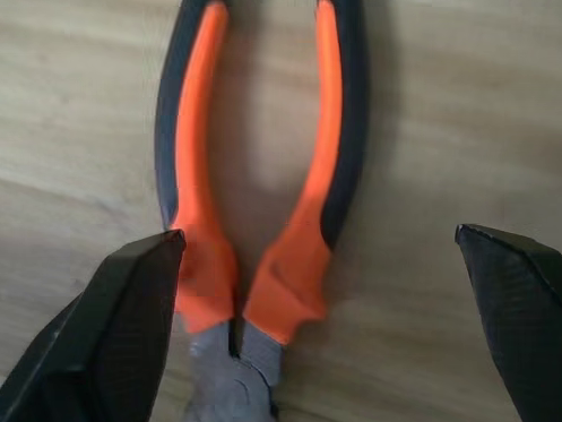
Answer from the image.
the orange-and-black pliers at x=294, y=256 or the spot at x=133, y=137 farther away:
spot at x=133, y=137
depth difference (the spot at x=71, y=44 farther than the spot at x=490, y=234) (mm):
44
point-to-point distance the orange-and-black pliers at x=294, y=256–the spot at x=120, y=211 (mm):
56
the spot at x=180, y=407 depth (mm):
121
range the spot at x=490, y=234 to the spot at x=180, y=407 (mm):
91
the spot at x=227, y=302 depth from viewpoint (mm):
109
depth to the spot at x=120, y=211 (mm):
131
